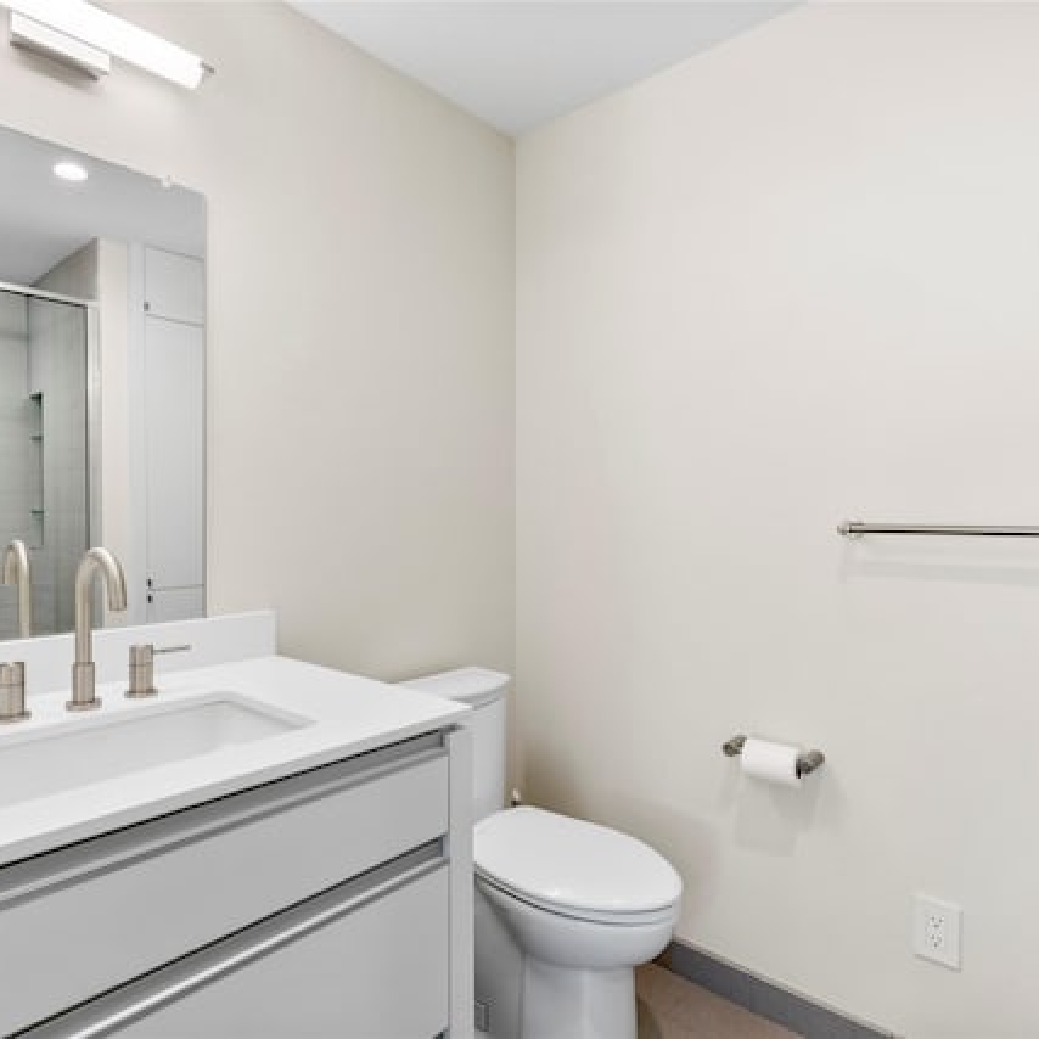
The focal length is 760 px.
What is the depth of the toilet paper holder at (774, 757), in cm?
167.1
